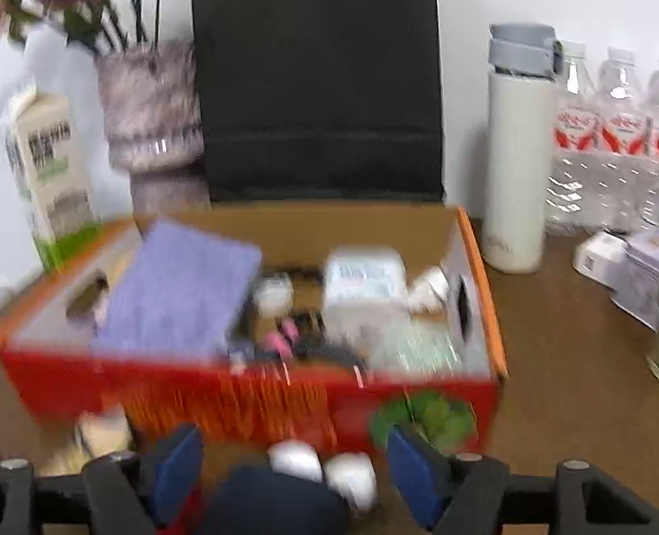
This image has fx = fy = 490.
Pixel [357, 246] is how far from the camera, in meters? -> Approx. 0.449 m
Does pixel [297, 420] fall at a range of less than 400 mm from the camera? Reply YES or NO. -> YES
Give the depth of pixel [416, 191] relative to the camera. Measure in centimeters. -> Approx. 47.6 cm
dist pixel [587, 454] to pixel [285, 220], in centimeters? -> Approx. 31.7 cm
